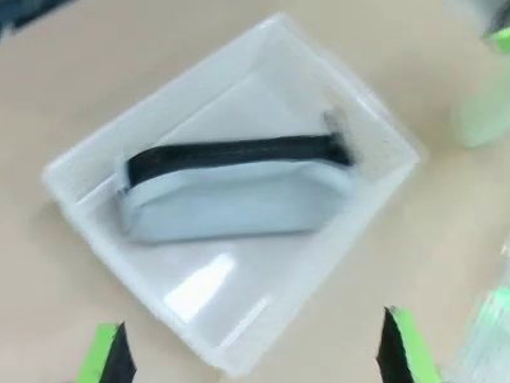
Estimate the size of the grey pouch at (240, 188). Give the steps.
Real size ≈ 19.6 cm
Edges: (118, 197), (354, 180)
Size in pixels = √((354 − 118)² + (197 − 180)²) = 237 px
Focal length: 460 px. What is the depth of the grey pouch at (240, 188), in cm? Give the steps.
Distance = focal length × real size / size in pixels = 460 × 19.6 / 237 = 38.0 cm
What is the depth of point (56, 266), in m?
0.384
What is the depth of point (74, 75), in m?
0.461
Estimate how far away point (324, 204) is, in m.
0.401
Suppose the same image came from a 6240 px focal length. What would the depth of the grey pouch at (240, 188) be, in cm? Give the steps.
Distance = focal length × real size / size in pixels = 6240 × 19.6 / 237 = 516.1 cm
